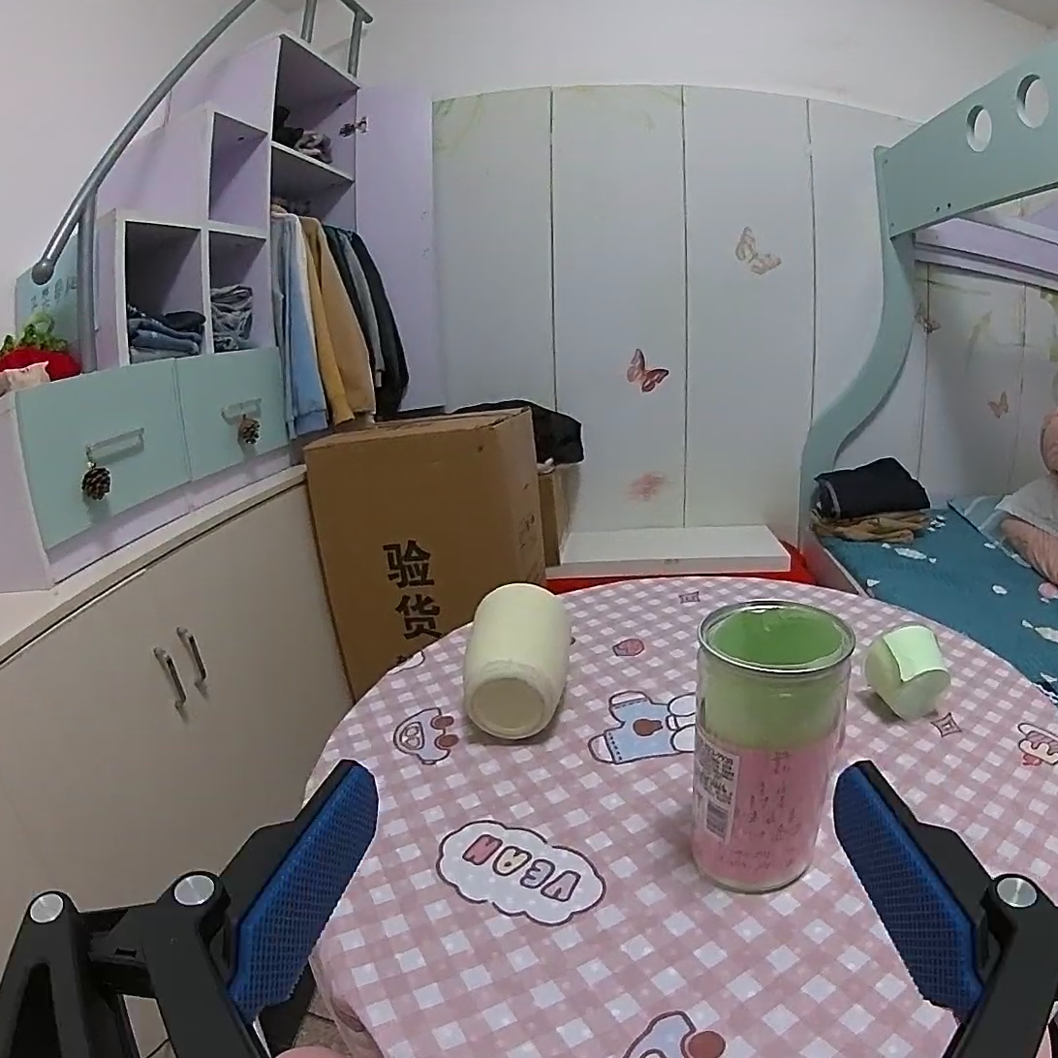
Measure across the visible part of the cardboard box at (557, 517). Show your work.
Actual size ≈ 27.2 cm
Edges: (557, 465), (557, 565)
Size in the image = 565 − 465 = 100 px
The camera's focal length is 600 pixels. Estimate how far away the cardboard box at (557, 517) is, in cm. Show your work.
Distance = focal length × actual size ÷ size in the image = 600 × 27.2 ÷ 100 = 163.2 cm
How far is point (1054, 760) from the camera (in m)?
0.32
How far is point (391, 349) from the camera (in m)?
1.49
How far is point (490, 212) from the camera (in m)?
1.48
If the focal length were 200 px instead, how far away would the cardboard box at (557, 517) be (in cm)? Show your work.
Distance = focal length × actual size ÷ size in the image = 200 × 27.2 ÷ 100 = 54.4 cm
